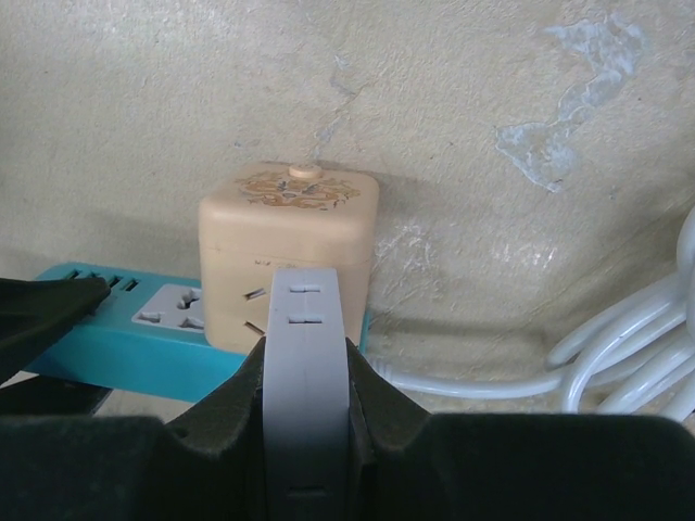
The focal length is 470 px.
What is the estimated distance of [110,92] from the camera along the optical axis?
0.189 metres

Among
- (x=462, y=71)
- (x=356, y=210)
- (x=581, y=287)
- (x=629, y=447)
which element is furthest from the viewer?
(x=581, y=287)

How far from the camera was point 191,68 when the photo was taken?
181mm

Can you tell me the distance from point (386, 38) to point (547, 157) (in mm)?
74

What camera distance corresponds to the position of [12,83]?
192 millimetres

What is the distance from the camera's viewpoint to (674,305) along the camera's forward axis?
0.536ft

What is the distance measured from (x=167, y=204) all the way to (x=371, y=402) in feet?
0.505

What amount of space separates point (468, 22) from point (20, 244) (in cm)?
23.0

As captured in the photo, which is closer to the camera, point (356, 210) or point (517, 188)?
point (356, 210)

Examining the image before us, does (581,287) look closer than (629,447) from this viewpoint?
No

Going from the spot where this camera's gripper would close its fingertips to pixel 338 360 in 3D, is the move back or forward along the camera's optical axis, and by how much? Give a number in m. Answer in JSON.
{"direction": "back", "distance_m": 0.045}

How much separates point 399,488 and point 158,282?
187 mm

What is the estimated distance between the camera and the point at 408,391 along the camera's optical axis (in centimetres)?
23.5

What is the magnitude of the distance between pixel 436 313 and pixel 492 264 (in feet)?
0.109

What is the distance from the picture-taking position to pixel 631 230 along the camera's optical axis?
0.189m

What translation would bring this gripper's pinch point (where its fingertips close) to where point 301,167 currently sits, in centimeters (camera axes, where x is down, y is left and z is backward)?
(-6.2, 0.4, -2.6)

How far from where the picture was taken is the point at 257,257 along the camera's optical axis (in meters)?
0.147

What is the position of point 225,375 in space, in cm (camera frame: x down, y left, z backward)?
(4.5, 4.8, -18.0)

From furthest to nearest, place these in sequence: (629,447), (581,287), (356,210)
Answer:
1. (581,287)
2. (356,210)
3. (629,447)

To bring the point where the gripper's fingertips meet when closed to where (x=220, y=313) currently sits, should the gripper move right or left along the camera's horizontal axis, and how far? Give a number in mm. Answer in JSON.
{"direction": "left", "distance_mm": 30}

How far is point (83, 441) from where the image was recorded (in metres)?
0.033

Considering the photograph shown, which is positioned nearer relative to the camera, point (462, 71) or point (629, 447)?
point (629, 447)

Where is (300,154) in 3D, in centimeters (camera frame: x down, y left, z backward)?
(-4.3, 2.0, -19.1)

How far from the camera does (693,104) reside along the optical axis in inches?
6.62

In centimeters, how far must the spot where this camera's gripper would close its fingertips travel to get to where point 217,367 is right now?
5.2

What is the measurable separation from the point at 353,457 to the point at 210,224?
0.280ft

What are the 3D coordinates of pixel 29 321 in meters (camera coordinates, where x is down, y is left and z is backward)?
(0.022, 0.115, -0.161)
